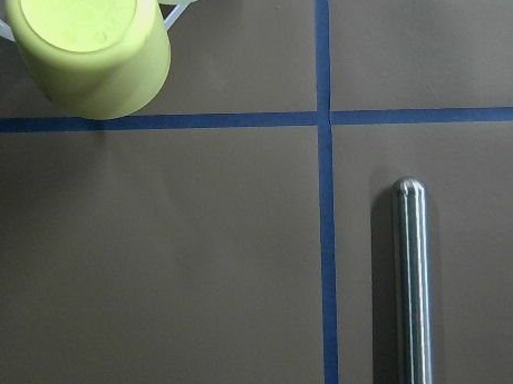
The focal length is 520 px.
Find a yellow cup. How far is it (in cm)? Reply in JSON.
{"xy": [87, 25], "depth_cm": 20.6}
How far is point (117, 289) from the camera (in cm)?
35.8
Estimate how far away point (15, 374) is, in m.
0.355
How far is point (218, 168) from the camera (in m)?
0.361
